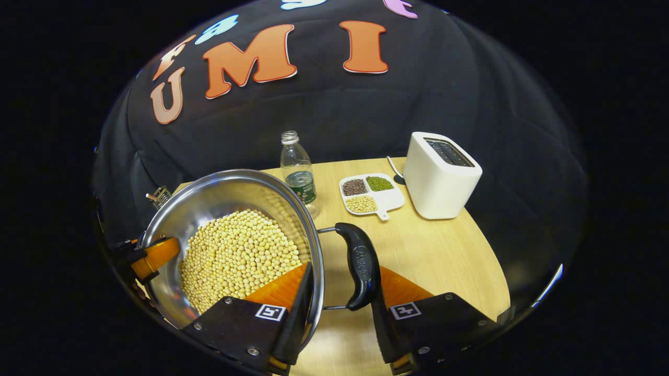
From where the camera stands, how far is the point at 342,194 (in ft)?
1.14

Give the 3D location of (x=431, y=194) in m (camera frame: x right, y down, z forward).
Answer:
(0.155, 0.003, 0.236)

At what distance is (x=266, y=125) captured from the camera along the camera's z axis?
18.71 inches

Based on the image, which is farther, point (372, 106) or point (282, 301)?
point (372, 106)

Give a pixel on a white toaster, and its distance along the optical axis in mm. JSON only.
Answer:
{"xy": [441, 175], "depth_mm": 209}

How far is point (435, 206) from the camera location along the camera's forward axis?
248 millimetres

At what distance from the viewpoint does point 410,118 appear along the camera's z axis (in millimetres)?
478

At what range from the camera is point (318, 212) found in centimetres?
31.6

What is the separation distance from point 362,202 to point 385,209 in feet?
0.15

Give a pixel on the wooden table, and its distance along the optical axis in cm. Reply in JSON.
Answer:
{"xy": [444, 250], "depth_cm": 21.8}

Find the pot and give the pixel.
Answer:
(225, 193)

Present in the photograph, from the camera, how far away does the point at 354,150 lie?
0.57 meters

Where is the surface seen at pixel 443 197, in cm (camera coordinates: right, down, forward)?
(18.0, 1.0, 23.5)

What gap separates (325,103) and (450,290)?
581 mm

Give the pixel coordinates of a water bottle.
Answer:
(297, 169)

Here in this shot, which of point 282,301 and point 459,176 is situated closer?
point 282,301

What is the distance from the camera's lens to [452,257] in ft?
0.67

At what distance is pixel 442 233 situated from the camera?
0.25 m

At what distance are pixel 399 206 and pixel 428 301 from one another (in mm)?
262

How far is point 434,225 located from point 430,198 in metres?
0.07

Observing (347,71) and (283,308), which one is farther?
(347,71)
